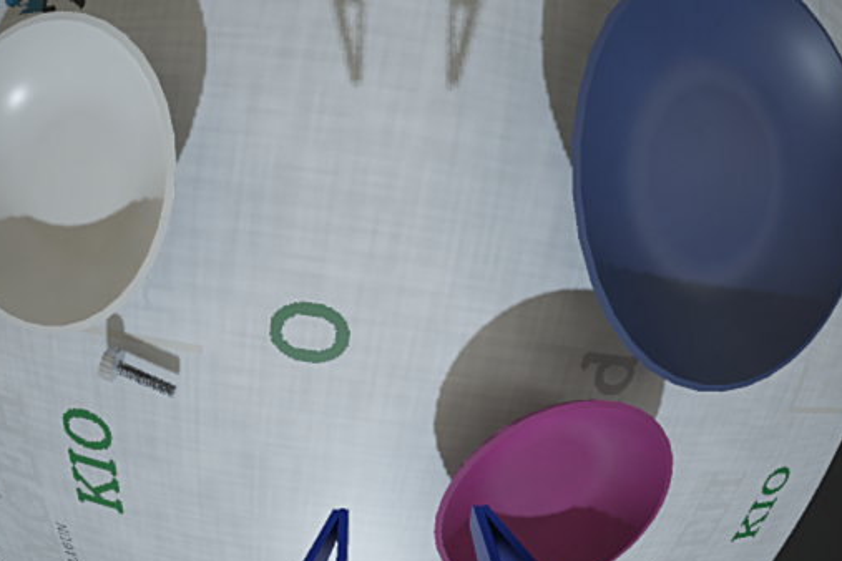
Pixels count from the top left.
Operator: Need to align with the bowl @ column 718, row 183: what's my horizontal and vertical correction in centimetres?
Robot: 13.6 cm to the right, 7.7 cm up
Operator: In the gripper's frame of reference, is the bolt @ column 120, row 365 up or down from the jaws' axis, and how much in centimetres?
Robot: 0.2 cm up
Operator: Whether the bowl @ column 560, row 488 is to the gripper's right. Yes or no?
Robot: Yes
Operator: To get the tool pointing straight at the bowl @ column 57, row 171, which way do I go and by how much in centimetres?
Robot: 13.1 cm to the left, 8.0 cm up
